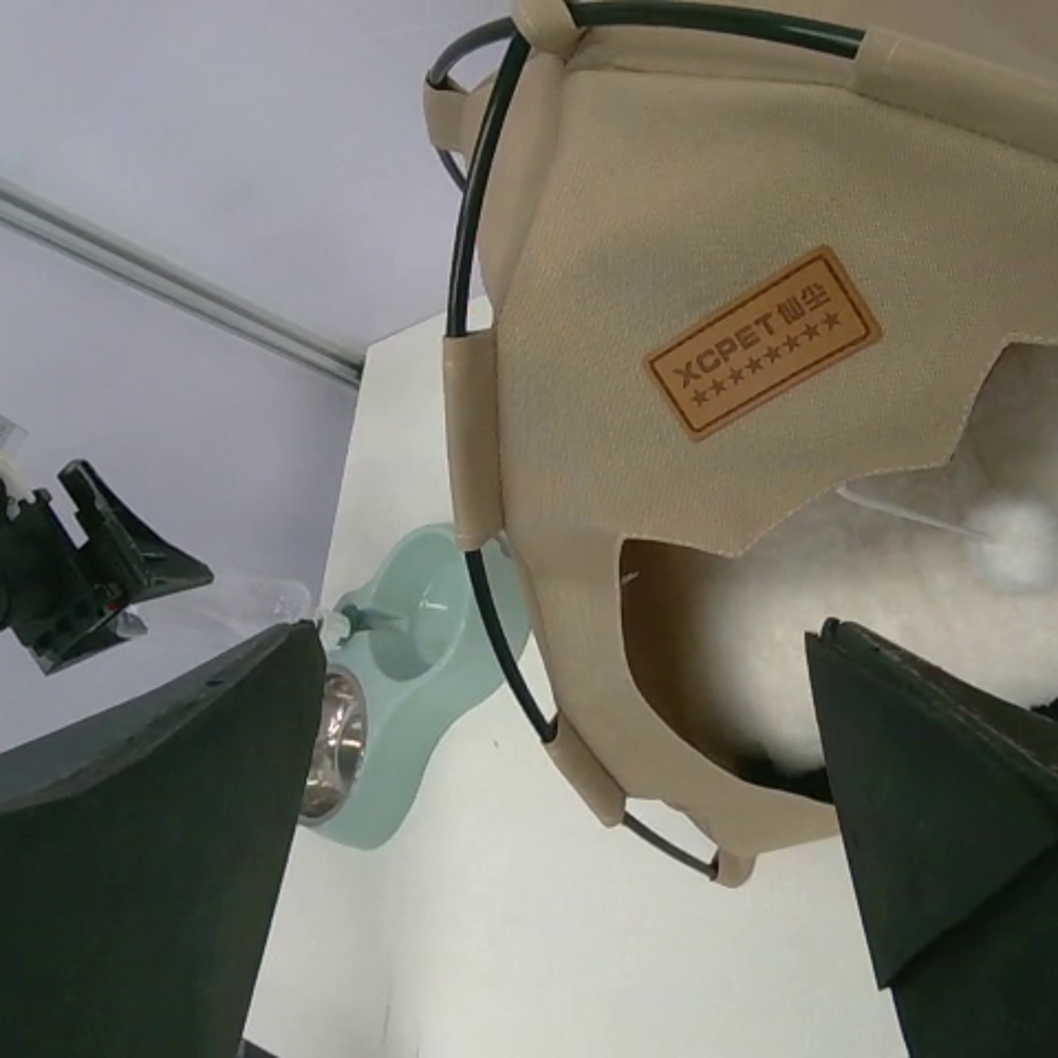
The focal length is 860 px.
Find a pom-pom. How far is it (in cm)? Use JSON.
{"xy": [1017, 536], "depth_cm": 30.5}
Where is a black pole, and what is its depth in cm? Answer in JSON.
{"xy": [457, 245], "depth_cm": 25.1}
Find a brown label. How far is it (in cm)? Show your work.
Position in the image: (763, 340)
Edge pixels: (673, 404), (854, 289)
Size in pixels = √((854 - 673)² + (404 - 289)²) = 214 px
Physical size ≈ 6.1 cm
Distance from the camera = focal length × physical size / size in pixels = 860 × 6.1 / 214 = 24.5 cm
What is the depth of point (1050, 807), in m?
0.076
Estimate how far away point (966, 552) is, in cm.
32.5
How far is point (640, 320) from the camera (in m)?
0.256
